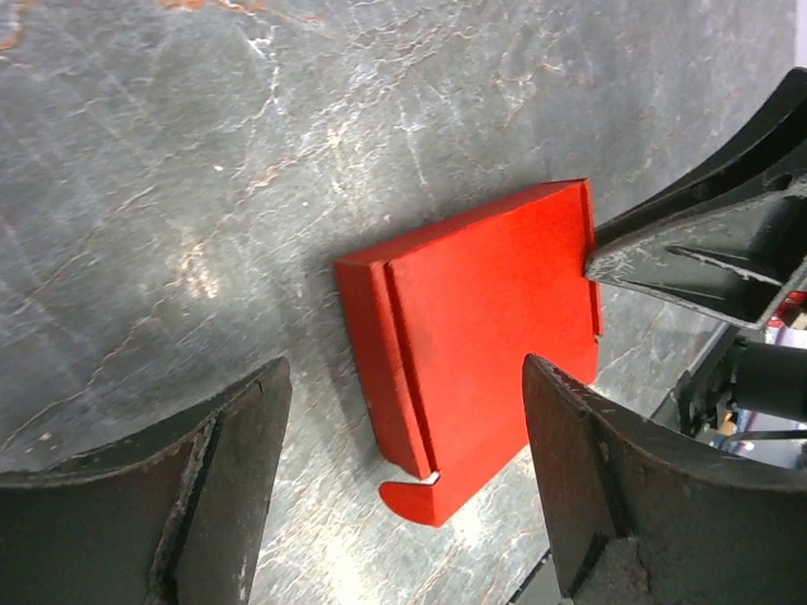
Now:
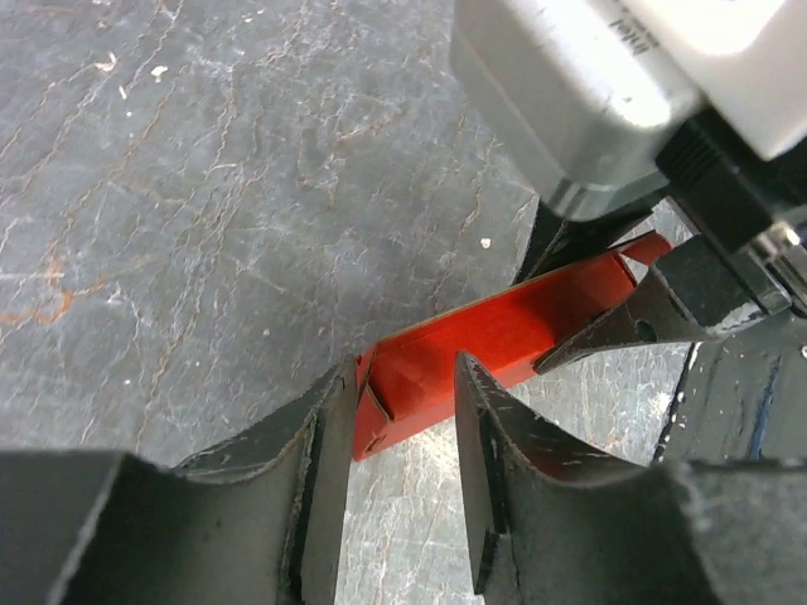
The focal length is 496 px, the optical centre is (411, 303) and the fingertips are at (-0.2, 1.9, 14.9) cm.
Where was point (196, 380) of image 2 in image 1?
[293, 221]
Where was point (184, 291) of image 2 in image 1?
[337, 104]
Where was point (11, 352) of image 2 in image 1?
[86, 3]
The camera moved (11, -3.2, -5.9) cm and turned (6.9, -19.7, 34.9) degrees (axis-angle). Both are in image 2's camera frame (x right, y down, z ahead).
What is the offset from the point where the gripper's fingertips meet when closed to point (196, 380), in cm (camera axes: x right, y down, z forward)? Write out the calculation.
Same point in image 1: (293, 221)
Lens distortion: small
Without the rotation = (293, 221) rotated by (-6.9, 19.7, -34.9) degrees = (449, 309)
Parallax in x = 449 - 196 = 253 px
Pixels from centre = 449 - 411 = 38 px
Depth = (focal length · move right - pixels from centre · move ahead) / parallax = (496 · 11 - 38 · (-5.9)) / 253 = (5456 - (-224.2)) / 253 = 5680.2 / 253 = 22.5 cm
Right of the camera = (x - centre x) · depth / focal length = (196 - 411) · 22.5 / 496 = -9.8 cm
Down from the camera = (y - centre y) · depth / focal length = (380 - 303) · 22.5 / 496 = 3.5 cm
From the fingertips = (right, down, depth) - fingertips = (-9.8, 3.5, 22.5) - (-0.2, 1.9, 14.9) = (-9.6, 1.6, 7.6) cm
Between the fingers? no
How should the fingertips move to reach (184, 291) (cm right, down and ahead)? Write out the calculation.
Same point in image 1: (337, 104)
Lens distortion: small
Without the rotation = (337, 104) rotated by (-6.9, 19.7, -34.9) degrees = (420, 195)
Parallax in x = 420 - 184 = 236 px
Pixels from centre = 420 - 411 = 9 px
Depth = (focal length · move right - pixels from centre · move ahead) / parallax = (496 · 11 - 9 · (-5.9)) / 236 = (5456 - (-53.1)) / 236 = 5509.1 / 236 = 23.3 cm
Right of the camera = (x - centre x) · depth / focal length = (184 - 411) · 23.3 / 496 = -10.7 cm
Down from the camera = (y - centre y) · depth / focal length = (291 - 303) · 23.3 / 496 = -0.6 cm
From the fingertips = (right, down, depth) - fingertips = (-10.7, -0.6, 23.3) - (-0.2, 1.9, 14.9) = (-10.5, -2.5, 8.4) cm
Between the fingers? no
